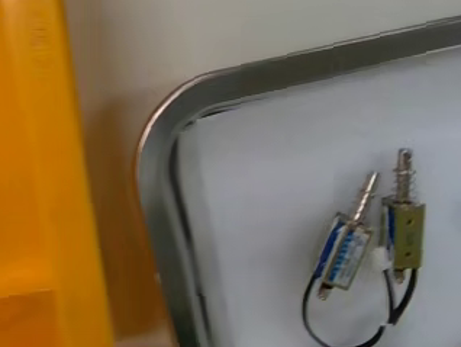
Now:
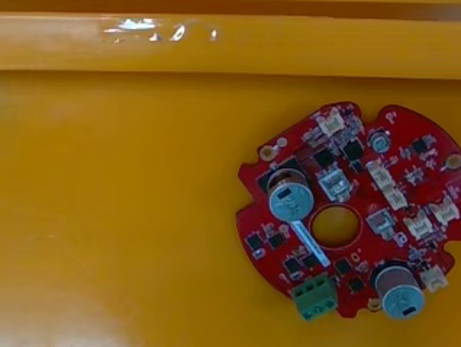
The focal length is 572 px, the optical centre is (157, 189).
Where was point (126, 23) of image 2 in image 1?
out of view
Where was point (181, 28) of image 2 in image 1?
out of view
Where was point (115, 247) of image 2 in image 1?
out of view
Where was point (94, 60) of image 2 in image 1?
out of view
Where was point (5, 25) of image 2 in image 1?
out of view
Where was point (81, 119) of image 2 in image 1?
out of view
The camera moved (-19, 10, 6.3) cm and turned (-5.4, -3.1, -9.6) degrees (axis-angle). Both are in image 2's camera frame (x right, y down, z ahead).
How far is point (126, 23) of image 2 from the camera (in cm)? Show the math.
Match in image 1: out of view, so can't triangulate
Depth by eye ≈ 14.8 cm
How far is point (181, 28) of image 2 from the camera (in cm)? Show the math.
Match in image 1: out of view, so can't triangulate
Depth by eye ≈ 14.8 cm
